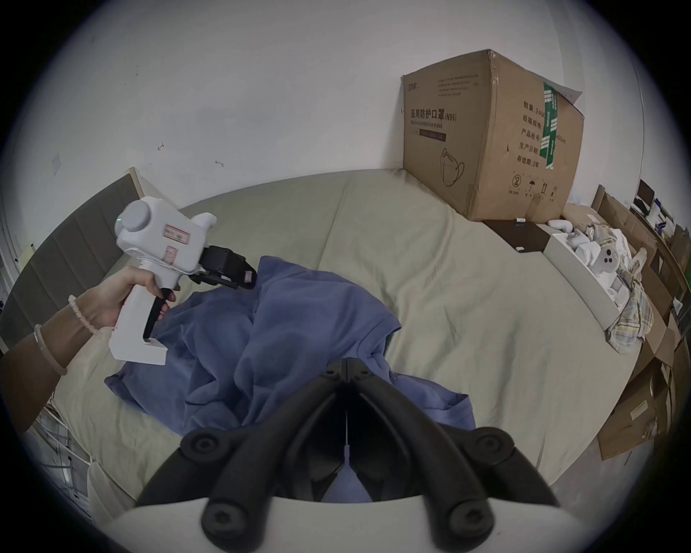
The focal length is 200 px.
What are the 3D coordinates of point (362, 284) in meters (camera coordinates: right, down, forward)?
(0.029, 0.013, 0.338)

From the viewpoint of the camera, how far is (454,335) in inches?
9.98

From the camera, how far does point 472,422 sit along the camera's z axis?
6.14 inches

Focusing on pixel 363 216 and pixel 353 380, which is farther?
pixel 363 216

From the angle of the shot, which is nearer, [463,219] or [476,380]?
[476,380]

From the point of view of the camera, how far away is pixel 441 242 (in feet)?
1.36

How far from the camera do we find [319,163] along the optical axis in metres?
0.89

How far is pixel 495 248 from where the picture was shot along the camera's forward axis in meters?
0.40

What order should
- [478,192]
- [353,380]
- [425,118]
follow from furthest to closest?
[425,118] > [478,192] > [353,380]

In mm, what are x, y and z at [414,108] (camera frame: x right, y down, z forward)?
(293, -717, 647)

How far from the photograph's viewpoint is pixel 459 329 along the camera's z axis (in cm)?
25.9

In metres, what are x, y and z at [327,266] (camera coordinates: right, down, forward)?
(-0.033, -0.019, 0.377)

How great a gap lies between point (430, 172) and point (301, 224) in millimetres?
535

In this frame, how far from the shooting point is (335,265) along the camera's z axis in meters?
0.38

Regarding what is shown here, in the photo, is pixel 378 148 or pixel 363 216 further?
pixel 378 148

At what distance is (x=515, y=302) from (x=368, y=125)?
3.076 feet

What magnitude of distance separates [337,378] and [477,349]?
9.48 inches

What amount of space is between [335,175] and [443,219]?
0.56m

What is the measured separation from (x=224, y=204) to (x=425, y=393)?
0.93m

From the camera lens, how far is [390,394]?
0.07m

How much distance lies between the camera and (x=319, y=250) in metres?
0.42

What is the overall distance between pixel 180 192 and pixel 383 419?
1312mm

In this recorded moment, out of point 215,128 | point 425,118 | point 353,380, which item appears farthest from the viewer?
point 215,128
